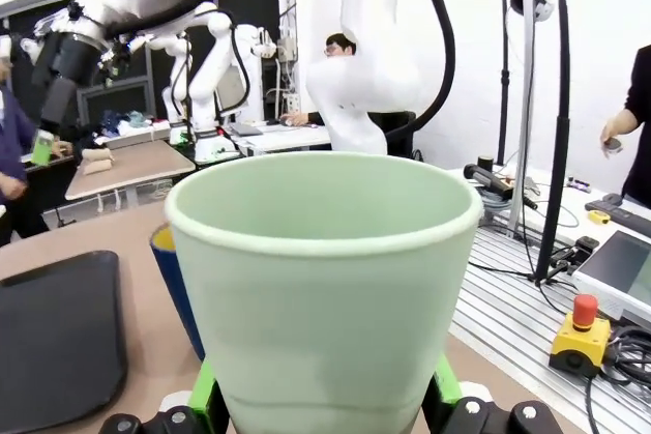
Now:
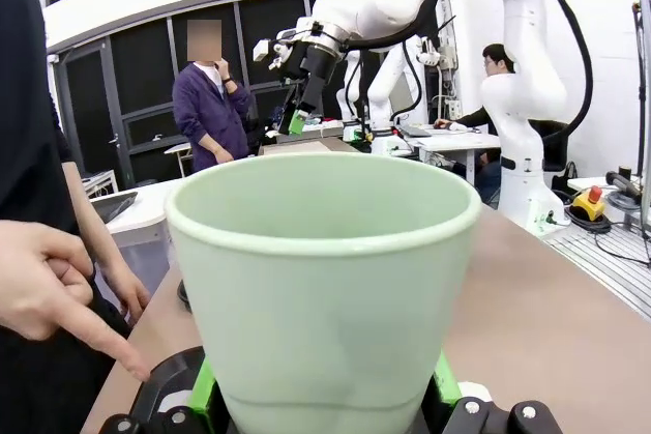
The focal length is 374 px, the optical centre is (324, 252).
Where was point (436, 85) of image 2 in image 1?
[273, 79]
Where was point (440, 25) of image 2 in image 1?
[281, 15]
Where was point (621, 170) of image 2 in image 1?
[481, 161]
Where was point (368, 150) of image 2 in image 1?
[193, 155]
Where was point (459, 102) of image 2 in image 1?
[297, 95]
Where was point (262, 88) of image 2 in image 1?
[93, 91]
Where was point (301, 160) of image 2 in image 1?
moved
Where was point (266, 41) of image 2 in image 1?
[8, 38]
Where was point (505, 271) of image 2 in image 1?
hidden
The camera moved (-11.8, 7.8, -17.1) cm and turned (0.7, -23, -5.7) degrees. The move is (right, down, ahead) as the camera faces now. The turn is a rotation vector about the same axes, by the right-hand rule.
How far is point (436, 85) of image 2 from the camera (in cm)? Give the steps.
In image 1: (273, 79)
Lens distortion: too large to triangulate
Estimated depth ≈ 385.9 cm
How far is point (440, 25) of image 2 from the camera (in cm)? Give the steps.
In image 1: (281, 15)
Lens distortion: too large to triangulate
Estimated depth ≈ 369.5 cm
